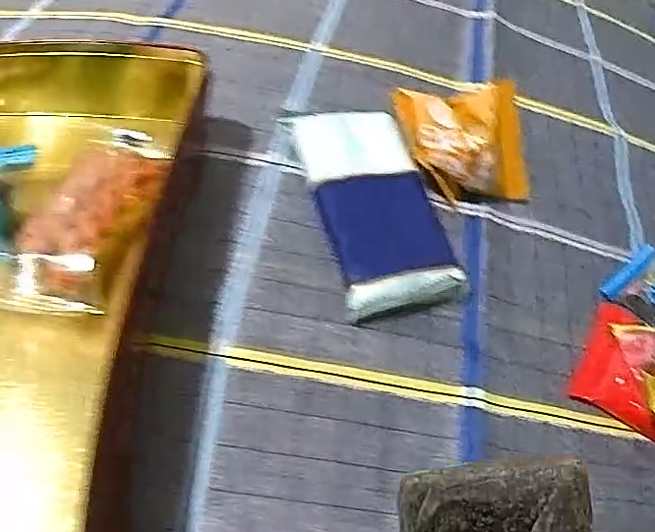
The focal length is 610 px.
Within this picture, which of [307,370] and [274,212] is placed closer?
[307,370]

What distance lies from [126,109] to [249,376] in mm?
161

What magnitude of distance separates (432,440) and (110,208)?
0.165 metres

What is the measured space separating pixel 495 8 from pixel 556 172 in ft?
0.646

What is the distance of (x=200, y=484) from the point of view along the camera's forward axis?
8.10 inches

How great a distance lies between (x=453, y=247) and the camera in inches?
11.43

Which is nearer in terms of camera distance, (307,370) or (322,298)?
(307,370)

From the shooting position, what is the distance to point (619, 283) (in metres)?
0.286

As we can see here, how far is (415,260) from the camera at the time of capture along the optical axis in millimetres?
261

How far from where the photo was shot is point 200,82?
258 mm

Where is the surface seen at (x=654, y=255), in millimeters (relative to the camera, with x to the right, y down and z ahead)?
(172, -12, 293)

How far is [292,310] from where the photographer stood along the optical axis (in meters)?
0.255

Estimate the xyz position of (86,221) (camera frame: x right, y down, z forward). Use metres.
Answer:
(-0.102, -0.023, 0.242)

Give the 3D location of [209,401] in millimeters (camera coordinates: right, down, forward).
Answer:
(-46, 49, 226)

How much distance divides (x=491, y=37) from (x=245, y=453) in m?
0.344

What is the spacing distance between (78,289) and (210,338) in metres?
0.059

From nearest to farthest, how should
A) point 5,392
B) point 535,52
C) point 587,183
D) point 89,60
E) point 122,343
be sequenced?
point 122,343 → point 5,392 → point 89,60 → point 587,183 → point 535,52

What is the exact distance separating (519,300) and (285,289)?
11.0 centimetres

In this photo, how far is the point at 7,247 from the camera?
0.246 metres

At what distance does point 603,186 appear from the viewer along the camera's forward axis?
1.134 feet

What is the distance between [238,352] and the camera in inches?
9.43

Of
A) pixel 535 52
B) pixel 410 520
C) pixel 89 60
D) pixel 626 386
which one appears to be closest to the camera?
pixel 410 520

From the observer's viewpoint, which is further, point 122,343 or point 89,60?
point 89,60
